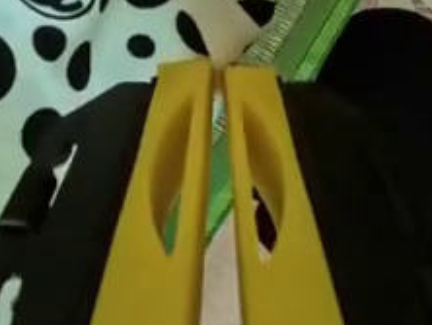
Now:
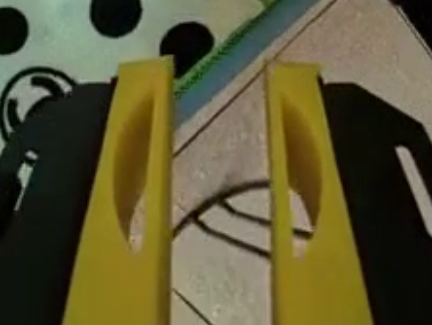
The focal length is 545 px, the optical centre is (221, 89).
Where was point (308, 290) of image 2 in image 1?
moved
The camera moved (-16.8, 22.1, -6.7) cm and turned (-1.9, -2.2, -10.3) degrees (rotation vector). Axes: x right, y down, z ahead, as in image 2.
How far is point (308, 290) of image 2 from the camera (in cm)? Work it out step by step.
Match in image 1: it moved, so can't triangulate
Depth ≈ 7.5 cm
